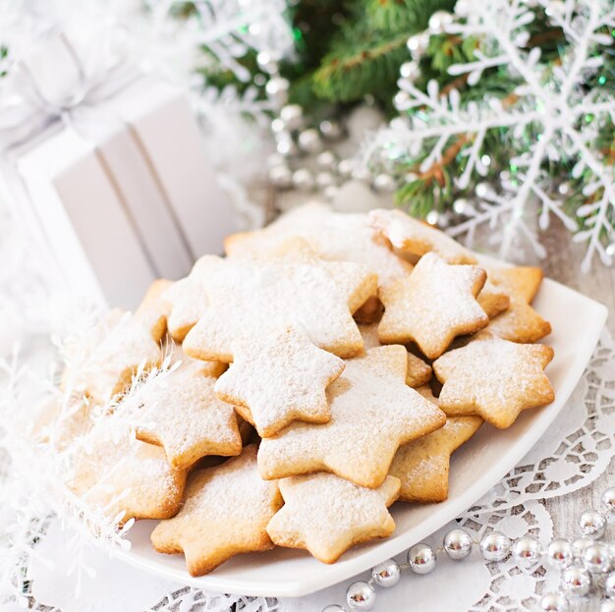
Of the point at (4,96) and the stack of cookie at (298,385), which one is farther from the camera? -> The point at (4,96)
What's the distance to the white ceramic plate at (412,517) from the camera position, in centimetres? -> Roughly 52.9 centimetres
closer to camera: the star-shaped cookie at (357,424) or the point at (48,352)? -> The star-shaped cookie at (357,424)
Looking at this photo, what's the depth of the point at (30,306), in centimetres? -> Roughly 73.8 centimetres
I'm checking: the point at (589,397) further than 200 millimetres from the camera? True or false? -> True
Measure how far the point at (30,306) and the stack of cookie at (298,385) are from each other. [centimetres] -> Roughly 25.9 centimetres
